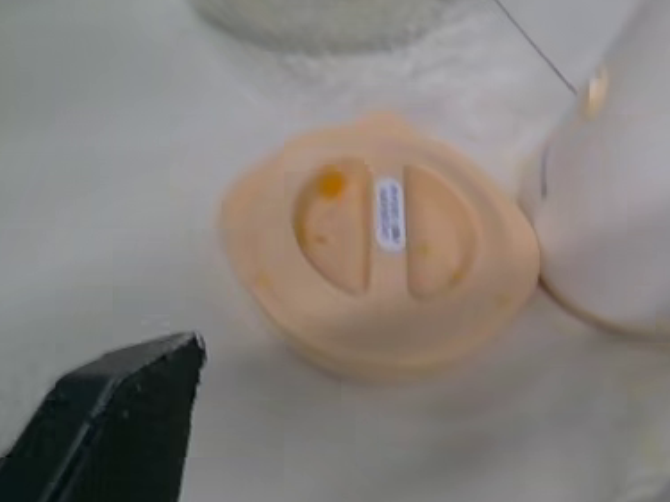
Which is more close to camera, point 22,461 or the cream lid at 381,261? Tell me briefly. Of point 22,461 and the cream lid at 381,261, the lower depth value goes to point 22,461.
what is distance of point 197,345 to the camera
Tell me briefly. In this image, the depth of point 197,345 is roughly 96 millimetres.
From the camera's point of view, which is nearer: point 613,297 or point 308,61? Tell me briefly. Between point 613,297 and point 308,61, the lens is nearest to point 613,297.
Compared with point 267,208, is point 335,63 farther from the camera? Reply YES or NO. YES
